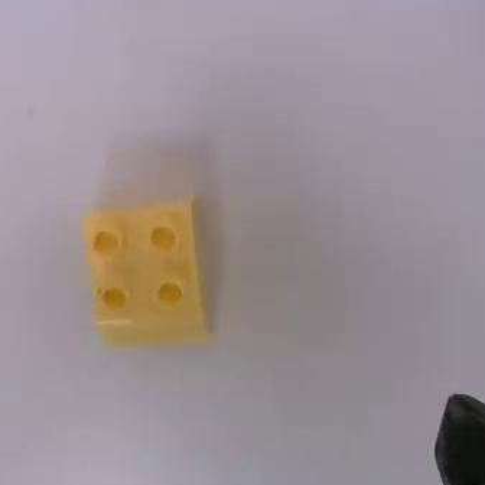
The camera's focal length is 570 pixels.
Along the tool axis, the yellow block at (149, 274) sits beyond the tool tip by 6.7cm.
